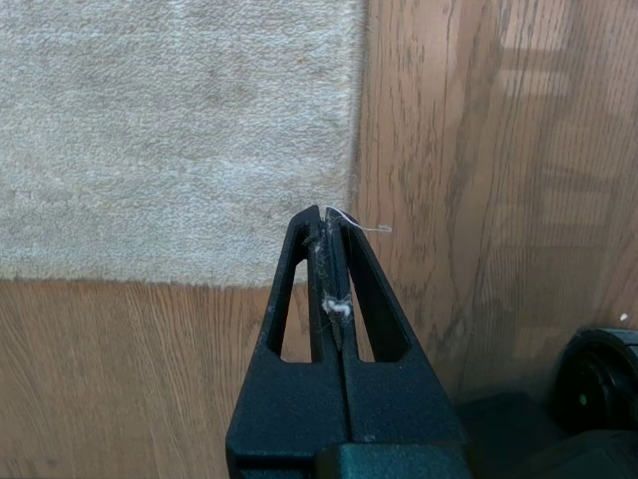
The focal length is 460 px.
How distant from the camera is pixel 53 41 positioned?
371 millimetres

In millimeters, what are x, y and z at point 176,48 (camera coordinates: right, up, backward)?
(-122, 162, -378)

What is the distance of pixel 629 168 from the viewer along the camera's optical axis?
1.476ft

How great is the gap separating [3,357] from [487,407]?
1.856 ft

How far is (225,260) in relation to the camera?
1.460 feet

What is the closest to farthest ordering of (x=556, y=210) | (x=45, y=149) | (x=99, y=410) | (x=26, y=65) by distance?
(x=26, y=65)
(x=45, y=149)
(x=556, y=210)
(x=99, y=410)

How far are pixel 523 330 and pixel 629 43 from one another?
295 millimetres

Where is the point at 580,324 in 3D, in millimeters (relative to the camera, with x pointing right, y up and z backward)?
(288, -95, -522)

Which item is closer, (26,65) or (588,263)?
(26,65)

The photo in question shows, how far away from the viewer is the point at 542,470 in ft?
1.115

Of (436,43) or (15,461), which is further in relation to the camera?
(15,461)

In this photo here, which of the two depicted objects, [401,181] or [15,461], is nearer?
[401,181]

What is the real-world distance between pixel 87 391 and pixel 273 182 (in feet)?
1.207

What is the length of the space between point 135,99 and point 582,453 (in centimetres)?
45.2

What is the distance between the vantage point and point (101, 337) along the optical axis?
509mm

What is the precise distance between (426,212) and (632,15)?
9.00 inches

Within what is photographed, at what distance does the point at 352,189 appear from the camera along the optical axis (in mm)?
448

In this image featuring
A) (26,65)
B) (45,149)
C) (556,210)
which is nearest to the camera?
(26,65)

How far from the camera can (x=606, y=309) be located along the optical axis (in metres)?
0.515

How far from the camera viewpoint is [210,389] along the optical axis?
0.544 meters

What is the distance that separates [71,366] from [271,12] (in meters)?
0.458

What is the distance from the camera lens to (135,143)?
1.340ft

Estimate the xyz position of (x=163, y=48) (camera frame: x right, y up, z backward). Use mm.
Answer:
(-132, 162, -377)
